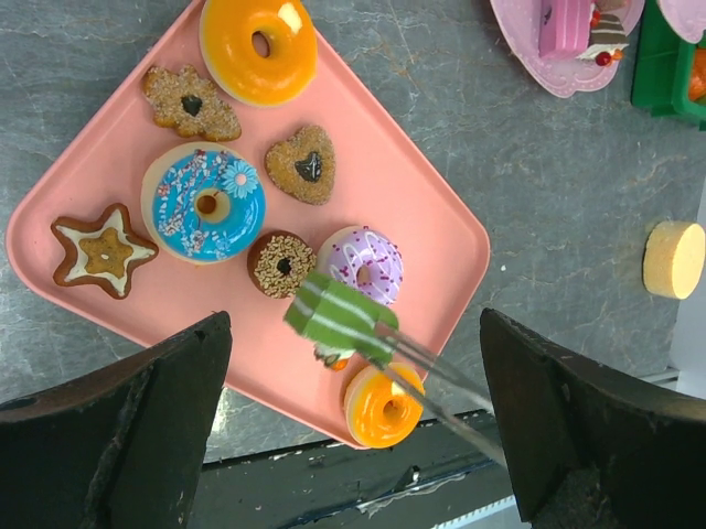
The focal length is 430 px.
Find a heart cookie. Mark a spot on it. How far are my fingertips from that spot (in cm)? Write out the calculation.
Where the fingertips would meet: at (353, 322), depth ≈ 14.9 cm
Heart cookie: at (300, 164), depth ≈ 28.4 cm
Ahead = object depth - fingertip depth = 28.4 - 14.9 = 13.5 cm
Right of the fingertips ≈ -3.7 cm
Down from the fingertips ≈ -8.6 cm
Distance = sqrt(ahead^2 + right^2 + down^2) = sqrt(13.5^2 + (-3.7)^2 + (-8.6)^2) = 16.4 cm
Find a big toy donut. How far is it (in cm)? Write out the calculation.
Position in the image: (263, 77)
Opposite edges: (202, 52), (316, 52)
Apparent size = 316 - 202 = 114 px
Actual size ≈ 6.5 cm
Depth = focal length * actual size / apparent size = 430 * 6.5 / 114 = 24.5 cm
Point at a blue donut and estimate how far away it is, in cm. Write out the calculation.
Position in the image: (202, 237)
Opposite edges: (195, 260), (223, 150)
Apparent size = sqrt((223 - 195)^2 + (260 - 150)^2) = 114 px
Actual size ≈ 6.3 cm
Depth = focal length * actual size / apparent size = 430 * 6.3 / 114 = 23.8 cm
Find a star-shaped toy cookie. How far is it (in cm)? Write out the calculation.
Position in the image: (104, 248)
Opposite edges: (103, 213), (107, 292)
Apparent size = sqrt((107 - 103)^2 + (292 - 213)^2) = 79 px
Actual size ≈ 4.3 cm
Depth = focal length * actual size / apparent size = 430 * 4.3 / 79 = 23.4 cm
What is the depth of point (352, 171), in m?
0.319
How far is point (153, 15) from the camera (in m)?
0.237
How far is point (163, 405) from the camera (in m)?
0.100
